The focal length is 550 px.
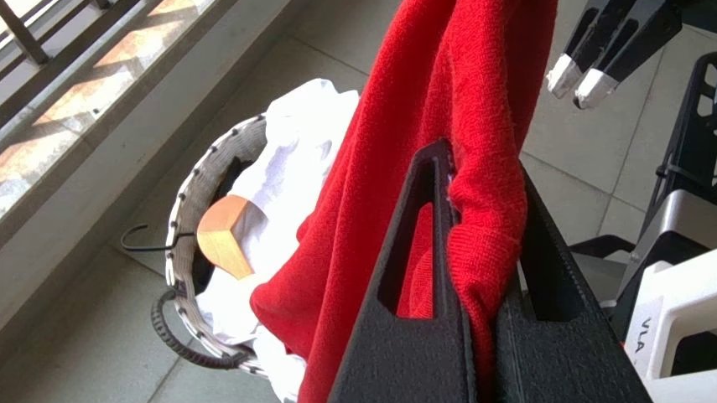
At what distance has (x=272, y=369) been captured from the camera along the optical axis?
2.246ft

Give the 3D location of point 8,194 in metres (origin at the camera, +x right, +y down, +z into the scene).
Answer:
(-0.490, -0.010, 0.822)

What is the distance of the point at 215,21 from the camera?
1.01 meters

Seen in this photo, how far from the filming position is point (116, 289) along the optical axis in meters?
1.05

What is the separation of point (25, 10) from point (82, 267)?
1.491 feet

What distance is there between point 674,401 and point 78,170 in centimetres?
86.9

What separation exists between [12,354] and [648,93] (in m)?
1.45

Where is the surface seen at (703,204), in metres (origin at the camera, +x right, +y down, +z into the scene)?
(0.359, 0.003, 0.530)

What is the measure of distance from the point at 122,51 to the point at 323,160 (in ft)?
1.38

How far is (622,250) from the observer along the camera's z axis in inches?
35.52

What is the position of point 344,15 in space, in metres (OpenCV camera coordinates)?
(-0.032, -0.460, 1.341)

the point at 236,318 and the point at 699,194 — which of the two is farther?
the point at 236,318

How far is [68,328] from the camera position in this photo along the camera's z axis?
3.360ft

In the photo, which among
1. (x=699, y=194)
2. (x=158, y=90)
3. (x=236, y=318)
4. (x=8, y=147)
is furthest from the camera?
(x=158, y=90)

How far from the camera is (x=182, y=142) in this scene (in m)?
1.15

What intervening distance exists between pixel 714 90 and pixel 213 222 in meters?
0.65

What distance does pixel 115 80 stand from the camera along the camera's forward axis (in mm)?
908

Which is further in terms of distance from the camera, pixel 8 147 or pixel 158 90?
pixel 158 90

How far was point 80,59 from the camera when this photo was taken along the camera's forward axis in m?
0.90

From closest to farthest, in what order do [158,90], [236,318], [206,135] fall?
[236,318] → [158,90] → [206,135]

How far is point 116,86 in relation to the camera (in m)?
0.90

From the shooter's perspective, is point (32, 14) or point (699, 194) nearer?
point (699, 194)

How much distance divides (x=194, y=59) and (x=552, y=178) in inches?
30.62
